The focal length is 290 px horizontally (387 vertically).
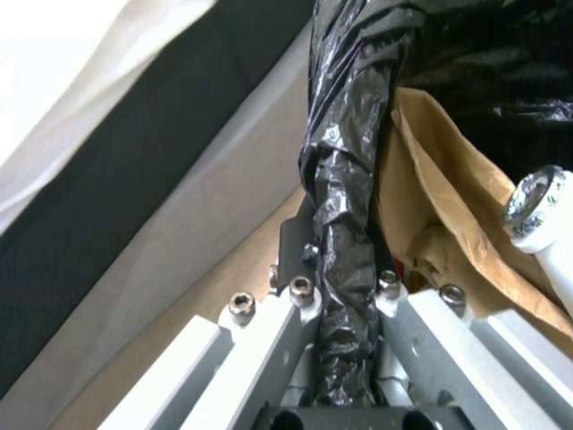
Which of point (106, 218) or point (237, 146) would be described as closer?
point (106, 218)

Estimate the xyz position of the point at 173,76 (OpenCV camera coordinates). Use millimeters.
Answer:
(-144, -135, 373)

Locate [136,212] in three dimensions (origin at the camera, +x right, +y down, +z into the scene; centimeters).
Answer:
(-21.5, -0.4, 41.7)

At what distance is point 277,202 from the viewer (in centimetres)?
56.0

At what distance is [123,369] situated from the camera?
0.56 m

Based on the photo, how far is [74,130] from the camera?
297 millimetres

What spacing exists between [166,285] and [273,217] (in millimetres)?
219

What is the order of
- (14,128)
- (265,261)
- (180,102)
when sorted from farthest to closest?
(265,261)
(180,102)
(14,128)

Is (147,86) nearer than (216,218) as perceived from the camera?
Yes

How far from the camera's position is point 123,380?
556mm

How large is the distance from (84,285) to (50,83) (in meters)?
0.24

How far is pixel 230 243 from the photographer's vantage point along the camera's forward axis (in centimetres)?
54.7

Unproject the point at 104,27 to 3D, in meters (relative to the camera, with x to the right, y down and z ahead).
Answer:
(-0.173, -0.135, 0.274)

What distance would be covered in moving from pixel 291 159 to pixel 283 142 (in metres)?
0.04

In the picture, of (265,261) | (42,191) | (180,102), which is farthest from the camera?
(265,261)

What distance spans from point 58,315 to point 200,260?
21.5 centimetres

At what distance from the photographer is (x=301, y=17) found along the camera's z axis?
467 mm

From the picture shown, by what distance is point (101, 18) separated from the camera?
0.27 meters

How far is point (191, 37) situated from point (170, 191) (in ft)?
0.55

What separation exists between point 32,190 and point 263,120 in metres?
0.29

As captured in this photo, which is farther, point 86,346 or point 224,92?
point 86,346

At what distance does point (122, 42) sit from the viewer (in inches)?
11.61

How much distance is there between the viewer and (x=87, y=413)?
54.6 centimetres
